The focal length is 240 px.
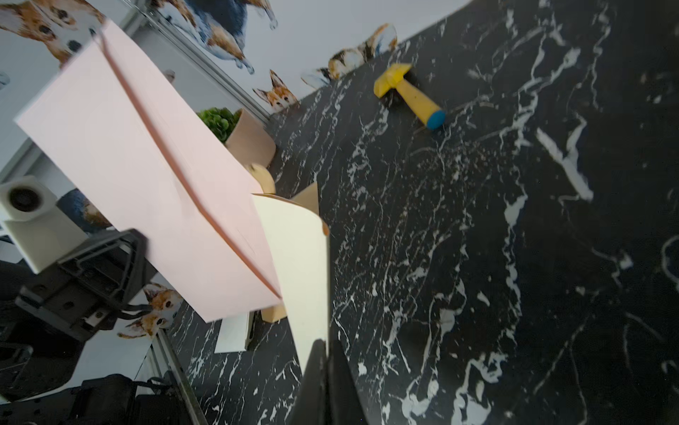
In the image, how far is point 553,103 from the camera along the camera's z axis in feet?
0.752

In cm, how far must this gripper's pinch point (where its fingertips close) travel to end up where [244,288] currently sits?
13.8

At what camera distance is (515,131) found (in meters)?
0.243

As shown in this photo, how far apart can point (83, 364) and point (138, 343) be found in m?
0.109

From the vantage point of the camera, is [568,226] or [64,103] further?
[568,226]

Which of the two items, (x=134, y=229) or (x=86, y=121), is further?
(x=134, y=229)

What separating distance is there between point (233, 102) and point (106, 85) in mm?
760

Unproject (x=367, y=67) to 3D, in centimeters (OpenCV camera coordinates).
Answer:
(8.3, -30.0, 52.0)

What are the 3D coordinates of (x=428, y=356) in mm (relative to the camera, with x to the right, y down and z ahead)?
(88, 117, 210)

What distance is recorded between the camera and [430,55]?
0.392 meters

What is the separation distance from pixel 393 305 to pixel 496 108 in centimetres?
23.7

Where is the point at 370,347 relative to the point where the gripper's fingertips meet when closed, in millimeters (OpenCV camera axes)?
(42, 79, 154)

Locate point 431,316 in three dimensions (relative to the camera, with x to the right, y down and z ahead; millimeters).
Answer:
(96, 89, 222)

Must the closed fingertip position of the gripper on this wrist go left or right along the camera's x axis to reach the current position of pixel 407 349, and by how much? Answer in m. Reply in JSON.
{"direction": "right", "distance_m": 0.073}

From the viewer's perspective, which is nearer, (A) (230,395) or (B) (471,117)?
(B) (471,117)

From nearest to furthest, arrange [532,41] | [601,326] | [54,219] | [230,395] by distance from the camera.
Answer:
[601,326], [54,219], [532,41], [230,395]

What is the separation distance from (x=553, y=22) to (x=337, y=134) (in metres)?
0.324

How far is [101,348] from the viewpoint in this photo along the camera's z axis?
617mm

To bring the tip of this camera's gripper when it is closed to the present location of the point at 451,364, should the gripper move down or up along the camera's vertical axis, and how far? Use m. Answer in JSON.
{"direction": "down", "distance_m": 0.065}

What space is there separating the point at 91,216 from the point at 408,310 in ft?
2.534

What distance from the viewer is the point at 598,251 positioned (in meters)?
0.168

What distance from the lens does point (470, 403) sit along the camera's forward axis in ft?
0.586

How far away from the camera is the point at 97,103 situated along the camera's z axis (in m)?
0.155

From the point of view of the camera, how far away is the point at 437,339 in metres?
0.211

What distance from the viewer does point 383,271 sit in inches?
10.94

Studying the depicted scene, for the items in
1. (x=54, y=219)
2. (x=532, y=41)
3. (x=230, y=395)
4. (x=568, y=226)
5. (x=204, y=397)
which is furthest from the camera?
(x=204, y=397)

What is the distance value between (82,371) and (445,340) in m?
0.859
